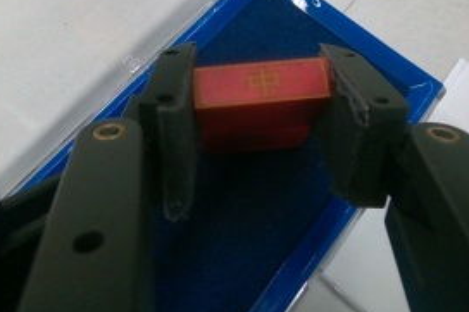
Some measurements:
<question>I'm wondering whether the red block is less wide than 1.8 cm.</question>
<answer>no</answer>
